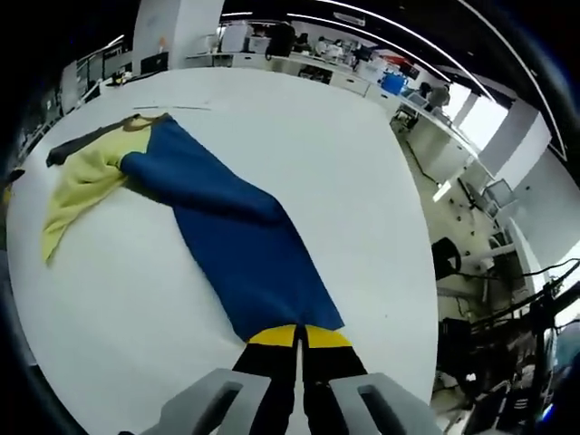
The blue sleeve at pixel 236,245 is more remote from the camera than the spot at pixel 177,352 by 0.05 meters.
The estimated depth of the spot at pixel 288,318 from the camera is 0.13 meters.
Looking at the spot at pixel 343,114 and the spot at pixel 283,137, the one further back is the spot at pixel 343,114.
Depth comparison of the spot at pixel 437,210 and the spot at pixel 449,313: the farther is the spot at pixel 437,210.
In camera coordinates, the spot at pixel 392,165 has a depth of 0.32 meters.
